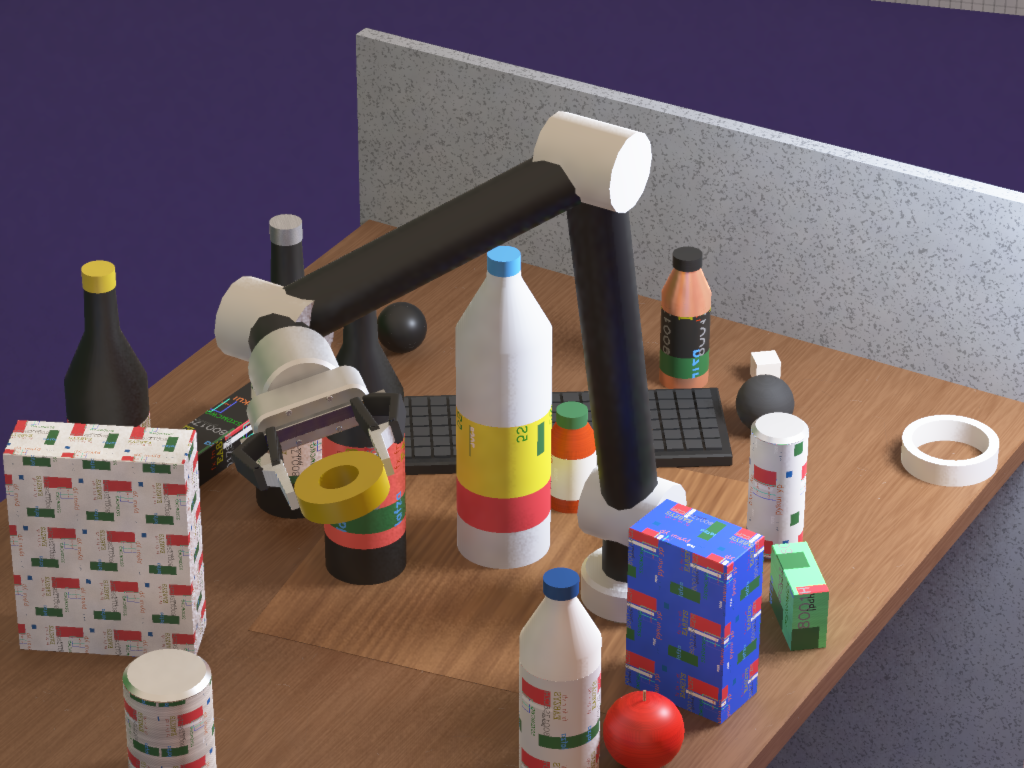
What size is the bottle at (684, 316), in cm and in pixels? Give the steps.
True size ≈ 14.9 cm
Edges: (683, 387), (687, 246)
Size in the image = √((687 − 683)² + (387 − 246)²) = 141 px
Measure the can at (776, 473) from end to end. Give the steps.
True size ≈ 12.6 cm
Edges: (773, 544), (780, 413)
Size in the image = √((780 − 773)² + (544 − 413)²) = 131 px
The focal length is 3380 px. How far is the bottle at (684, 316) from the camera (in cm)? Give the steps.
Depth = focal length × true size ÷ size in the image = 3380 × 14.9 ÷ 141 = 357.2 cm
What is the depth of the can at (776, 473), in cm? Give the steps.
Depth = focal length × true size ÷ size in the image = 3380 × 12.6 ÷ 131 = 325.1 cm
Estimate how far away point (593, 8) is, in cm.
585.0
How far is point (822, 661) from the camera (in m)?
3.026
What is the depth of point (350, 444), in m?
3.050
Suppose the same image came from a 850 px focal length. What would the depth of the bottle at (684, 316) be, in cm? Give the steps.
Depth = focal length × true size ÷ size in the image = 850 × 14.9 ÷ 141 = 89.8 cm
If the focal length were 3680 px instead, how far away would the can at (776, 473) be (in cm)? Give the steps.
Depth = focal length × true size ÷ size in the image = 3680 × 12.6 ÷ 131 = 354.0 cm
